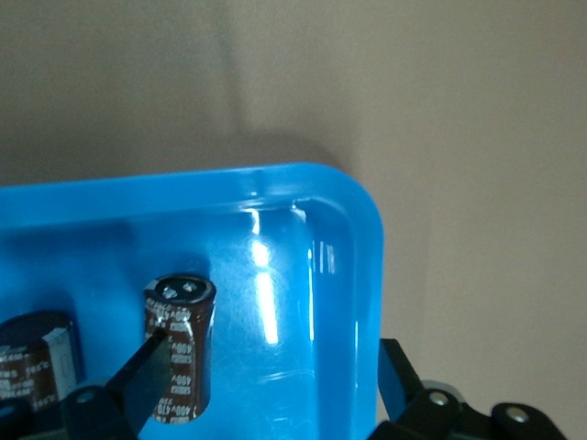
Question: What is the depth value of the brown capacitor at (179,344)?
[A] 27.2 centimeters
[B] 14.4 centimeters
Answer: [B] 14.4 centimeters

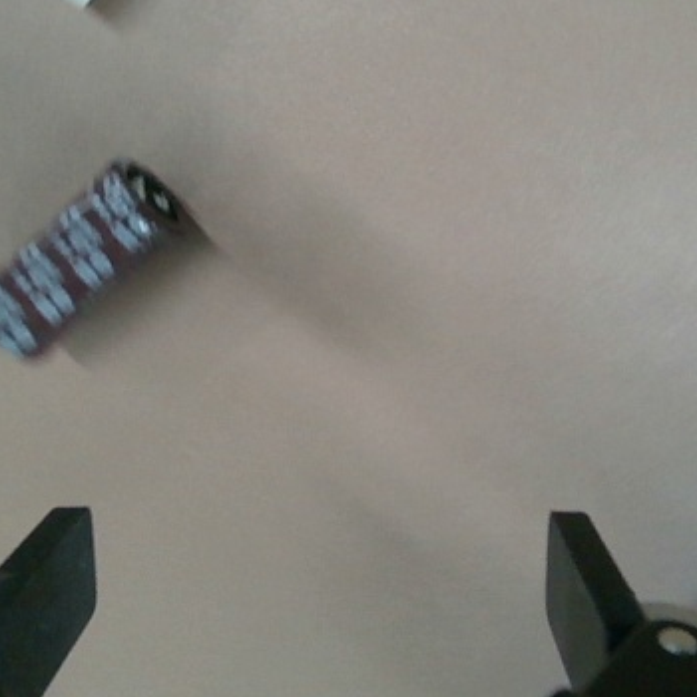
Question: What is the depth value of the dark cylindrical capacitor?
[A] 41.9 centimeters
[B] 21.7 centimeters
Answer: [B] 21.7 centimeters

